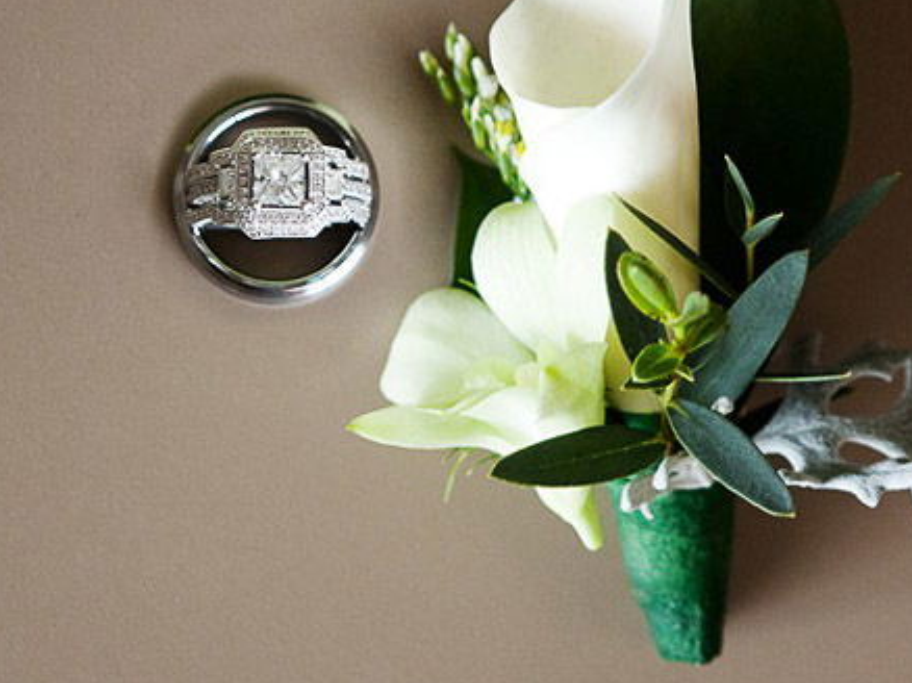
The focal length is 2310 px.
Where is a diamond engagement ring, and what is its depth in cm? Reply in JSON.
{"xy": [275, 190], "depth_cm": 25.4}
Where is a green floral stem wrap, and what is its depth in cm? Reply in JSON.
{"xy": [679, 565], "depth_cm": 26.0}
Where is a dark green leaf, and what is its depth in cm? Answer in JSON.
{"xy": [769, 82], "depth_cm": 26.1}
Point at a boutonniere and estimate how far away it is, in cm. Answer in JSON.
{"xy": [669, 255], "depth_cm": 24.8}
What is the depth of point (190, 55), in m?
0.26
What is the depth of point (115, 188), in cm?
25.9
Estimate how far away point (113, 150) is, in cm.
25.9
